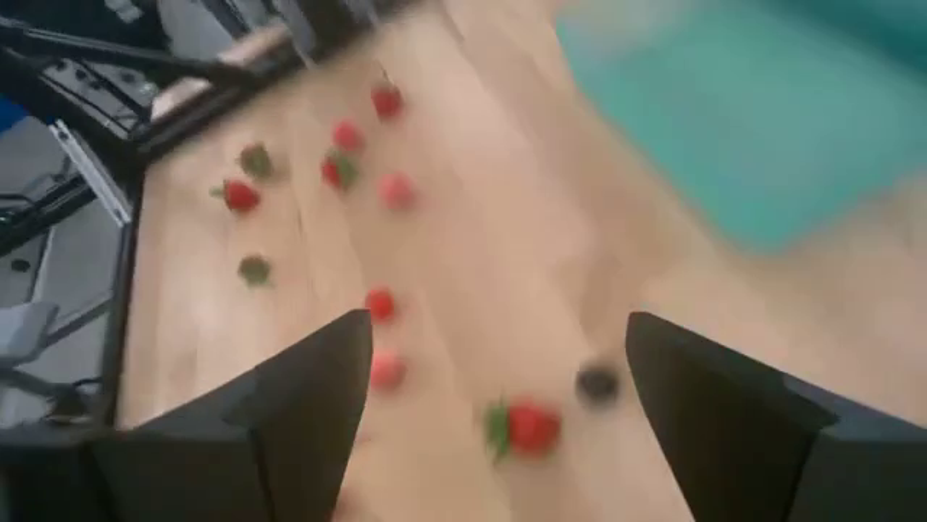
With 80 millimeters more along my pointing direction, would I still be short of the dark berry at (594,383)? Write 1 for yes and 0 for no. 1
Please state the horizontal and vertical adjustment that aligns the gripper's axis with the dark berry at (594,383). right 69 millimeters, down 117 millimeters
